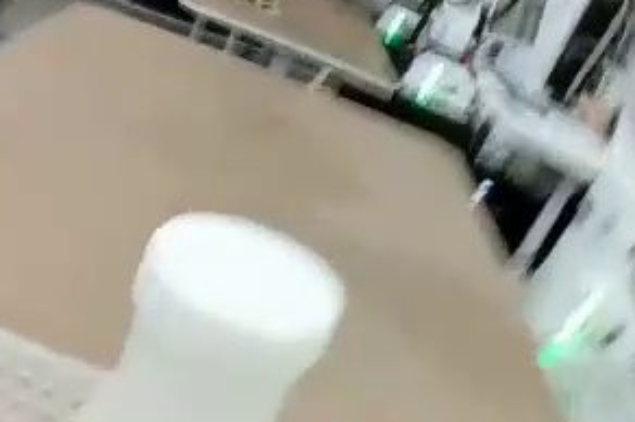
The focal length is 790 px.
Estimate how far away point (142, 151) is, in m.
0.669
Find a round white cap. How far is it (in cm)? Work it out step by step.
Location: (238, 294)
Opposite edges: (144, 260), (331, 333)
Size in the image = sqrt((331 - 144)^2 + (333 - 260)^2) = 201 px
Real size ≈ 4.9 cm
Depth = focal length * real size / size in the image = 790 * 4.9 / 201 = 19.3 cm
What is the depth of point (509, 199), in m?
2.756
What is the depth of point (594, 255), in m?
1.031
